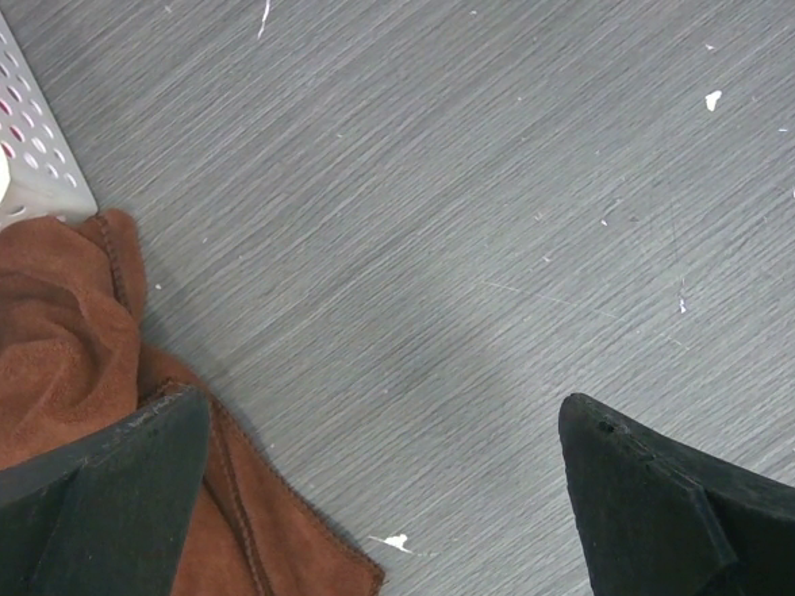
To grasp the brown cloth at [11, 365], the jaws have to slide left.
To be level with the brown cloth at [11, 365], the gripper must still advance 6.8cm.
